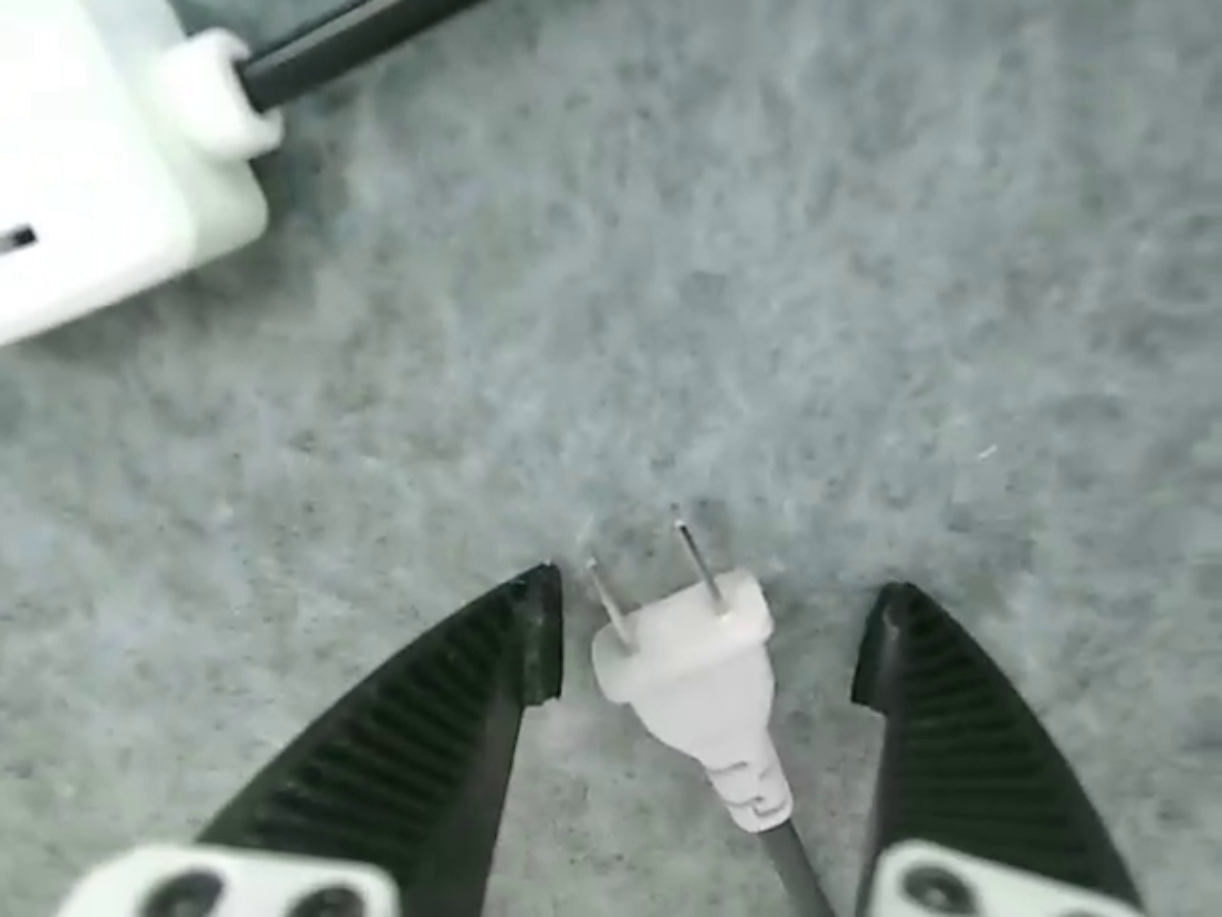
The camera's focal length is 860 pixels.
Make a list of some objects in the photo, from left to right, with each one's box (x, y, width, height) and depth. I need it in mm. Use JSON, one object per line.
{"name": "white power plug", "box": [0, 0, 283, 344], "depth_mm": 86}
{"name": "white power plug", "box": [590, 522, 204, 311], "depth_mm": 123}

